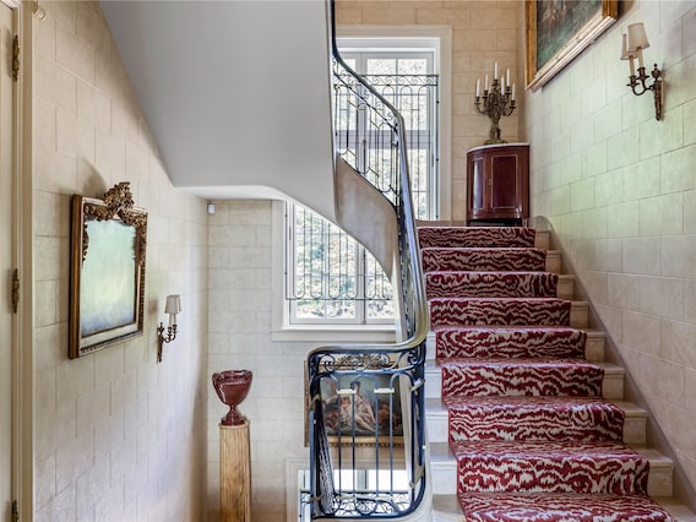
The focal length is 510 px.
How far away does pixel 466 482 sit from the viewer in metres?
2.33

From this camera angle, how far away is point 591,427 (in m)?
2.57

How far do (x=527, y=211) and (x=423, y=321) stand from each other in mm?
2785

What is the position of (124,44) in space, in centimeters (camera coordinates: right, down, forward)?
(-121, -117, 280)

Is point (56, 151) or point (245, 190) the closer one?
point (56, 151)

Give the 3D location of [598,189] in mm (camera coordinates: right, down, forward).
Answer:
(1581, -452, 3200)

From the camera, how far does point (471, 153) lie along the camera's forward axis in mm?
4976

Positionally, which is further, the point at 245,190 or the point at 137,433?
the point at 245,190

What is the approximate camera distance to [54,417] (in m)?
2.27

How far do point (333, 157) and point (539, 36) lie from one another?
2255 millimetres

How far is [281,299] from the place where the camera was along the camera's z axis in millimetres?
5145

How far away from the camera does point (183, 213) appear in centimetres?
420

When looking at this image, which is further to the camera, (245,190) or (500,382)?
(245,190)

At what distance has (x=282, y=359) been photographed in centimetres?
513

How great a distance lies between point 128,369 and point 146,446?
2.12 ft

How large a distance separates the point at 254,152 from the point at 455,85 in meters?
2.67

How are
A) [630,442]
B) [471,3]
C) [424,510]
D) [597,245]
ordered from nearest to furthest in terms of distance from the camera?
1. [424,510]
2. [630,442]
3. [597,245]
4. [471,3]

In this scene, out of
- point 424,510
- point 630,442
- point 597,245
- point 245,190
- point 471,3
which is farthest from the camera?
point 471,3

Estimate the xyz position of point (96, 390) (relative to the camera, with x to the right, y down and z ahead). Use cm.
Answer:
(-131, 67, 268)

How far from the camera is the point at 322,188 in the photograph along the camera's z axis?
3679mm

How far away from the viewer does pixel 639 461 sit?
230 cm

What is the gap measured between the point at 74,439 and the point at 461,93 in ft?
14.7

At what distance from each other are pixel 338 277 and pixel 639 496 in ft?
11.5
